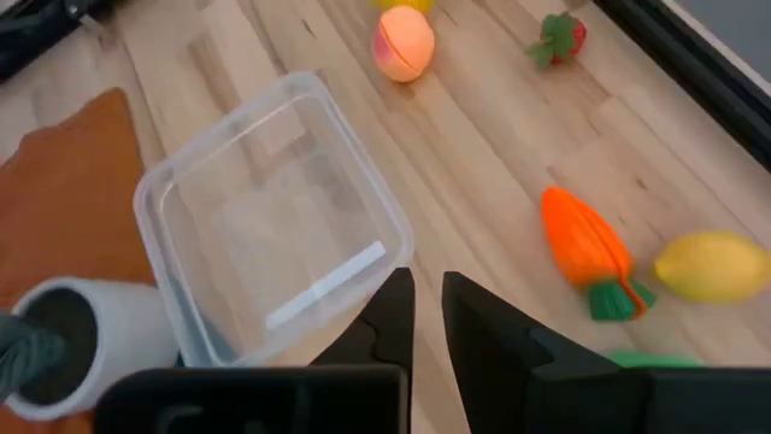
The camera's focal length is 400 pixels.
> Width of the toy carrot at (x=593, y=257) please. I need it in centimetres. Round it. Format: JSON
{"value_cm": 4}
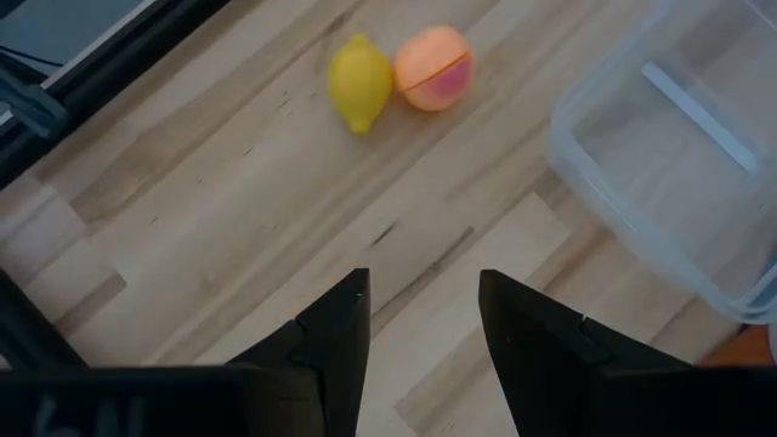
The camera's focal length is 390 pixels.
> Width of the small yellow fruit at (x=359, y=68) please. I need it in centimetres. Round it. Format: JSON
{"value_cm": 4}
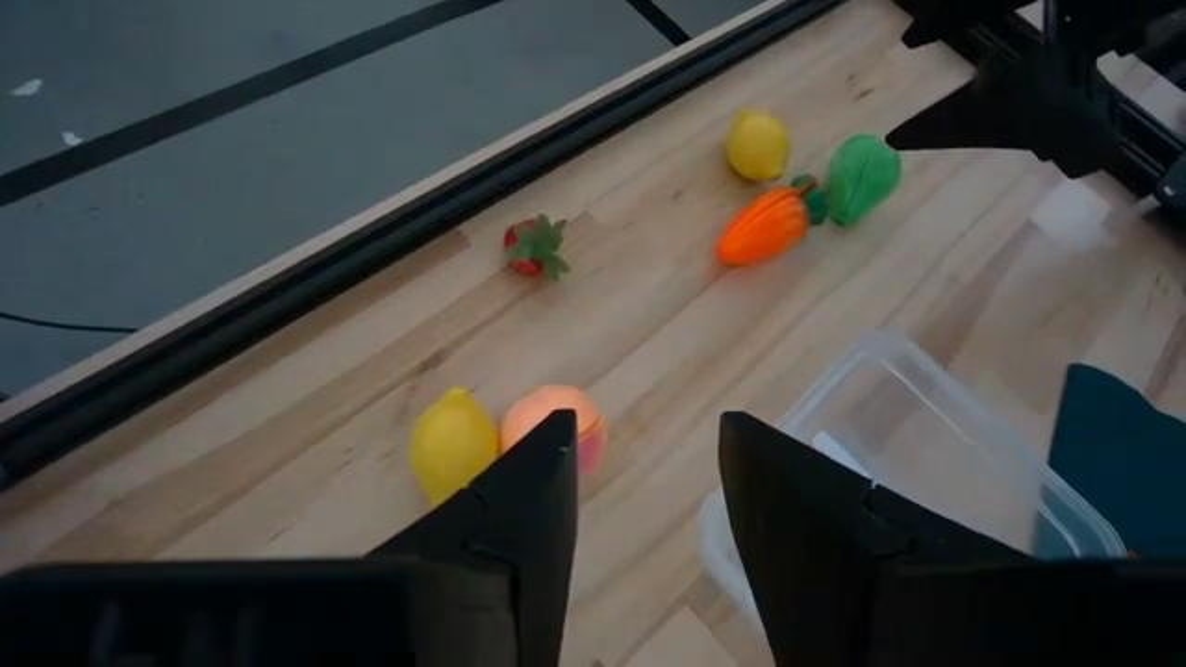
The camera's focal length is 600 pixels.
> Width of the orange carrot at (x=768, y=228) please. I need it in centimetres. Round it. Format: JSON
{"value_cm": 4}
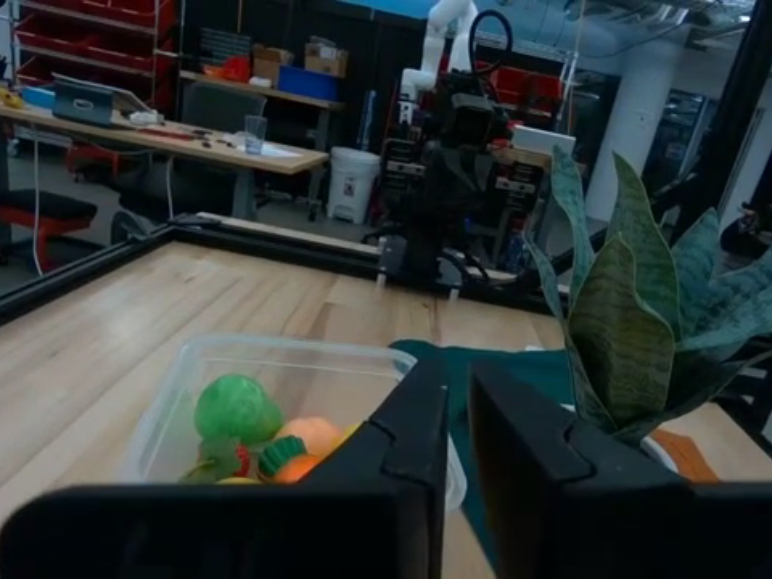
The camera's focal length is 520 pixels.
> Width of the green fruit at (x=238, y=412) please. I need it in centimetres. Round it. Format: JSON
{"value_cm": 5}
